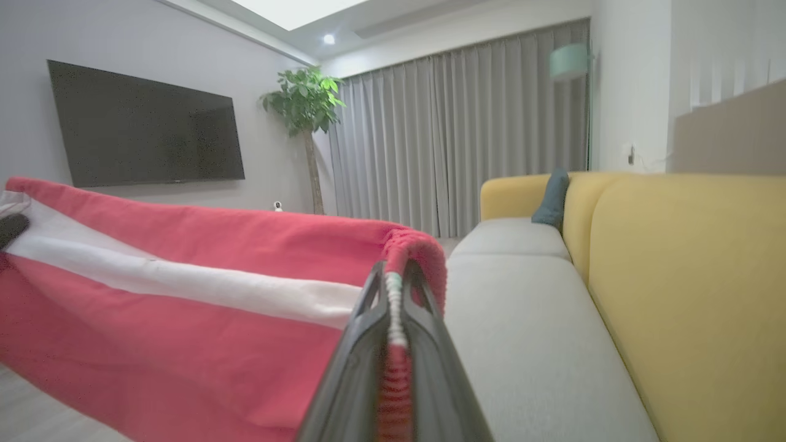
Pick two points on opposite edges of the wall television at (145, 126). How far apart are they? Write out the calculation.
True size ≈ 71.8 cm
Edge pixels: (144, 79), (148, 183)
Size in the image = √((148 - 144)² + (183 - 79)²) = 104 px
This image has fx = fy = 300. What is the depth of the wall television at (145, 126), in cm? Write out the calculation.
Depth = focal length · true size / size in the image = 300 · 71.8 / 104 = 207.1 cm
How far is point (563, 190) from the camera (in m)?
1.915
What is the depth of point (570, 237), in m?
1.530
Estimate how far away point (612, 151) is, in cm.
206.3
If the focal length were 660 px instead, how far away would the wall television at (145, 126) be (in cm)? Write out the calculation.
Depth = focal length · true size / size in the image = 660 · 71.8 / 104 = 455.7 cm
